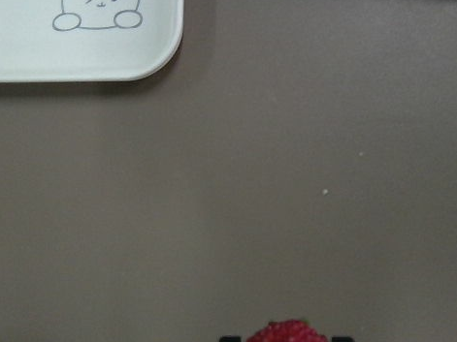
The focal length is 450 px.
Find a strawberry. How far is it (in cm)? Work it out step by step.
Pixel: (290, 335)
Opposite edges: (253, 335), (322, 335)
Span in pixels = 322 - 253 = 69 px
Real span ≈ 2.3 cm
Distance = focal length * real span / span in pixels = 450 * 2.3 / 69 = 15.0 cm
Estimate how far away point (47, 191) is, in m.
0.27
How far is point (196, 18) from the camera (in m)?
0.28
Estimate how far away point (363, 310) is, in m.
0.23
